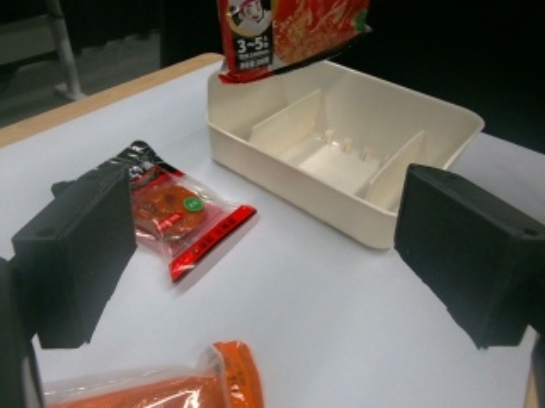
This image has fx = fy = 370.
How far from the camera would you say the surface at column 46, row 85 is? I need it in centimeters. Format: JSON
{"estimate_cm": 185.1}
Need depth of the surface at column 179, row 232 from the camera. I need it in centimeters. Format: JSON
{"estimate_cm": 29.8}
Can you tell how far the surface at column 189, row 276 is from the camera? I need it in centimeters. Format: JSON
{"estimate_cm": 28.7}
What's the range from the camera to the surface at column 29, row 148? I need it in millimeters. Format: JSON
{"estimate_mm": 385}
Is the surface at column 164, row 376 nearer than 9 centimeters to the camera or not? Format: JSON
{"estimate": false}
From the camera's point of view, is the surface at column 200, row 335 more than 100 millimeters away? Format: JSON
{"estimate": true}
